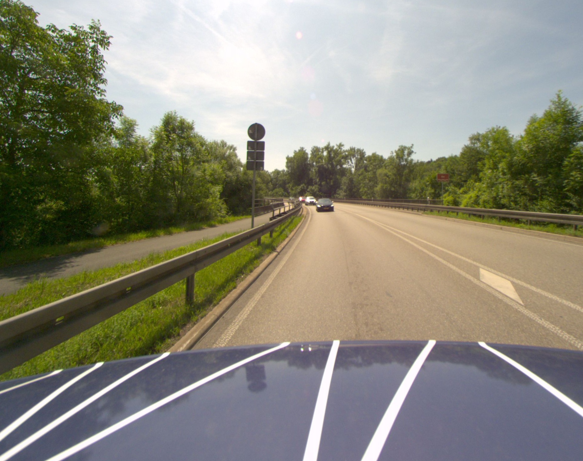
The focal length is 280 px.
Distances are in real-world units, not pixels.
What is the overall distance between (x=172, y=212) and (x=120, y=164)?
162 inches

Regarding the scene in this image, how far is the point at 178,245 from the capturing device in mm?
10399

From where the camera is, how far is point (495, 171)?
16537 mm

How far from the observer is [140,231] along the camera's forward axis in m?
13.1

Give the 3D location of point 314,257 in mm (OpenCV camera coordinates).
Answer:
(732, 738, 8155)

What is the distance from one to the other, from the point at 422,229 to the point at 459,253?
560 centimetres

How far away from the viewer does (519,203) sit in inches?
512

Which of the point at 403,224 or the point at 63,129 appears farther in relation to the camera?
the point at 403,224

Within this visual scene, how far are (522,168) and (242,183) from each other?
1777 inches

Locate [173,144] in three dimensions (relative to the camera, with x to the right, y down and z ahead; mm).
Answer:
(-5238, -3977, 13643)

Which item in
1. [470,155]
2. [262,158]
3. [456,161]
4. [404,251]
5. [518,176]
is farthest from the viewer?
[456,161]

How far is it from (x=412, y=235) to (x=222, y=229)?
8789 mm

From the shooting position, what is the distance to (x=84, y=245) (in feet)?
35.3

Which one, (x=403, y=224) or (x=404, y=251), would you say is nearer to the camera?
(x=404, y=251)

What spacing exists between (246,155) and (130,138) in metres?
6.78

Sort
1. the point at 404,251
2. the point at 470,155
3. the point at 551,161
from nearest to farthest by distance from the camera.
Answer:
the point at 404,251 → the point at 551,161 → the point at 470,155

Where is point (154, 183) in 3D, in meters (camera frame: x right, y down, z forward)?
(-5.87, -2.14, 13.58)

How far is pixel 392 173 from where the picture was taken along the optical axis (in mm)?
46695

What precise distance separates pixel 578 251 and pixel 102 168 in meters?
14.2

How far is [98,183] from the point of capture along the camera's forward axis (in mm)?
9967

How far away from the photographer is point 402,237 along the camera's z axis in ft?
34.5

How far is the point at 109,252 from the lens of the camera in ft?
31.0

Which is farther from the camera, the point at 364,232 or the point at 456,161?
the point at 456,161
